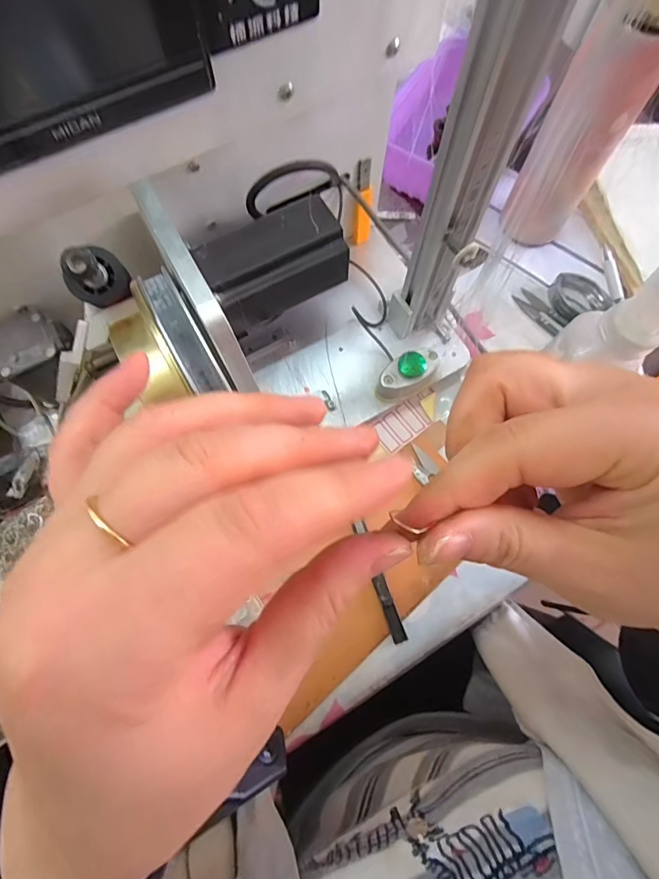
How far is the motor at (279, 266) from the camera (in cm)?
33.4
